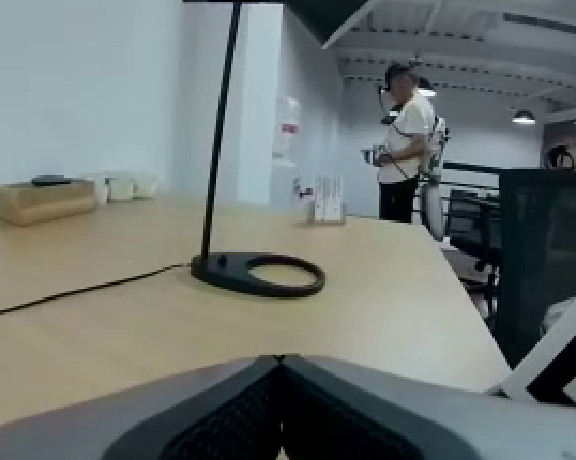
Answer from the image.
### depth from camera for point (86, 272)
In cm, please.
The z-distance from the camera to point (86, 272) is 44.3 centimetres.

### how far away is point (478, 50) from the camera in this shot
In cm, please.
The distance between the lens and point (478, 50) is 379.1 centimetres.

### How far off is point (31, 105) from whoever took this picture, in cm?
The distance from the camera to point (31, 105) is 65.6 centimetres.

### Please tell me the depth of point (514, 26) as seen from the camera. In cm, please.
Point (514, 26) lies at roughly 290.7 centimetres from the camera.

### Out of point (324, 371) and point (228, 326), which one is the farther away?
Of point (324, 371) and point (228, 326), the one sitting further away is point (228, 326).

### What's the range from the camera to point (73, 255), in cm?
Measured from the camera, point (73, 255) is 49.4 centimetres away.

